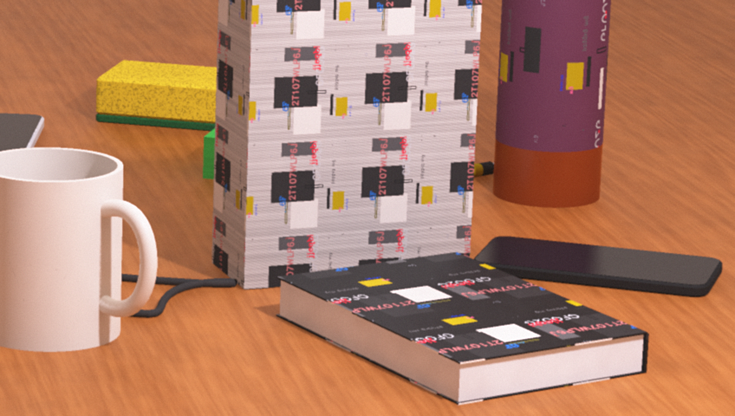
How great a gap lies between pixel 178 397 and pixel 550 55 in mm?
523

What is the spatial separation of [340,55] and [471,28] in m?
0.088

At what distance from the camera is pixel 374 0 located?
1.929 metres

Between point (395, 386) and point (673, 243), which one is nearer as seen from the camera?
point (395, 386)

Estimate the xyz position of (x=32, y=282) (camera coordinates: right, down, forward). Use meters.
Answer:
(-0.193, 0.043, 1.795)

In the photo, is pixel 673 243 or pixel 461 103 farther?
pixel 673 243

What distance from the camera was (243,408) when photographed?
1717 mm

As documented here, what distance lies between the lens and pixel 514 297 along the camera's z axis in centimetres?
186.2

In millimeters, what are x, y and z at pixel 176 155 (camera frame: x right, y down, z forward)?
(-140, -38, 2287)

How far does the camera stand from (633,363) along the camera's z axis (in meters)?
1.804

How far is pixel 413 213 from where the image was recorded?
1975mm

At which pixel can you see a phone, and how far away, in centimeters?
[602,266], 200.1 centimeters

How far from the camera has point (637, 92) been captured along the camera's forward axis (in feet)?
8.405

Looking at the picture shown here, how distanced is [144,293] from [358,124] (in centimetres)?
22.0

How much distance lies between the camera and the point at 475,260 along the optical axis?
194.1cm

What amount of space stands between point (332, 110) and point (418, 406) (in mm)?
272

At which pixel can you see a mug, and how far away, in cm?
(66, 250), 179.3 cm

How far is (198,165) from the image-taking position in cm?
226.1

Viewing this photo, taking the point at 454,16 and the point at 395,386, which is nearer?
the point at 395,386
